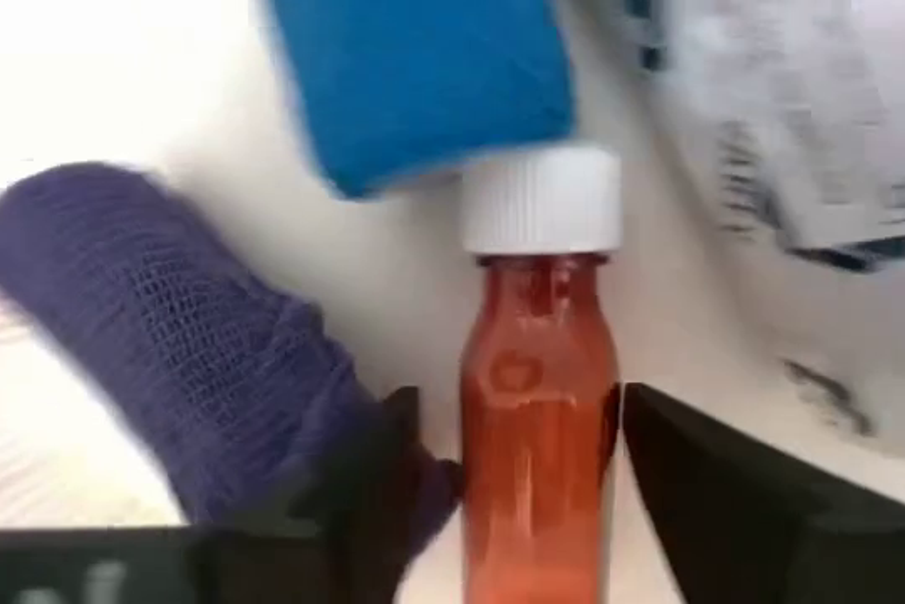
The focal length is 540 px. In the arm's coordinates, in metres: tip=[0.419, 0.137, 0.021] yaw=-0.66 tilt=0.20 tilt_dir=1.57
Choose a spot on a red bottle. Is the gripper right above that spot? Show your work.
Red bottle: at (538, 418)
Going straight down, the gripper lands at: (517, 401)
Offset right in the picture ≈ 0.004 m
Offset up in the picture ≈ 0.003 m
Picture right, in the arm's axes = (cos(yaw), sin(yaw)) = (cos(-0.66), sin(-0.66)) = (0.790, -0.613)
Picture up, in the arm's axes = (-sin(yaw), cos(yaw)) = (0.613, 0.790)
Move = offset right × picture right + offset up × picture up = 0.004 × (0.790, -0.613) + 0.003 × (0.613, 0.790) = (0.005, 0.000) m
Target = tip + move = (0.419, 0.137) + (0.005, 0.000) = (0.424, 0.137) m
Length of the move = √(0.005² + 0.000²) = 0.005 m
Lined up (within 0.02 m)? 0.005 < 0.02, so yes
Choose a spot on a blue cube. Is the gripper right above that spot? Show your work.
Blue cube: at (421, 76)
Going straight down, the gripper lands at: (517, 401)
Offset right in the picture ≈ -0.013 m
Offset up in the picture ≈ 0.056 m
Picture right, in the arm's axes = (cos(yaw), sin(yaw)) = (cos(-0.66), sin(-0.66)) = (0.790, -0.613)
Picture up, in the arm's axes = (-sin(yaw), cos(yaw)) = (0.613, 0.790)
Move = offset right × picture right + offset up × picture up = -0.013 × (0.790, -0.613) + 0.056 × (0.613, 0.790) = (0.024, 0.052) m
Target = tip + move = (0.419, 0.137) + (0.024, 0.052) = (0.443, 0.189) m
Length of the move = √(0.024² + 0.052²) = 0.057 m
Lined up (within 0.02 m)? 0.057 ≥ 0.02, so no
